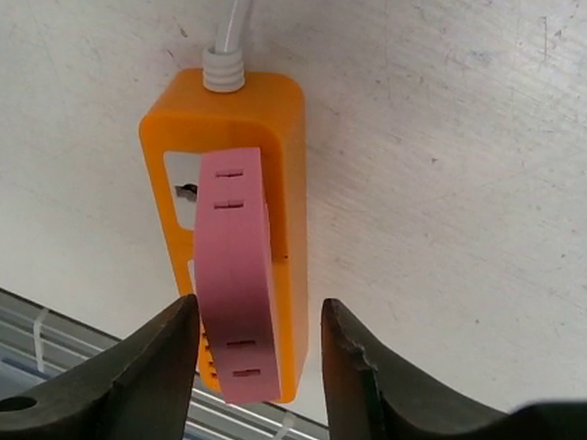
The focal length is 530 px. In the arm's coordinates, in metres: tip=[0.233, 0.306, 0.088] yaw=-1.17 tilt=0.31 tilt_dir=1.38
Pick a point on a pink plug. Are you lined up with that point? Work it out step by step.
Pink plug: pixel (231, 230)
Going straight down, the gripper lands at: (258, 310)
Error right in the picture ~ -0.005 m
Error up in the picture ~ 0.028 m
Picture right, in the arm's axes = (cos(yaw), sin(yaw)) = (cos(-1.17), sin(-1.17)) = (0.390, -0.921)
Picture up, in the arm's axes = (-sin(yaw), cos(yaw)) = (0.921, 0.390)
Move = error right * picture right + error up * picture up = -0.005 * (0.390, -0.921) + 0.028 * (0.921, 0.390) = (0.024, 0.016) m
New position = tip + move = (0.233, 0.306) + (0.024, 0.016) = (0.257, 0.322) m
Distance to move = sqrt(0.024**2 + 0.016**2) = 0.029 m
Lined up (within 0.02 m)? 0.029 >= 0.02, so no
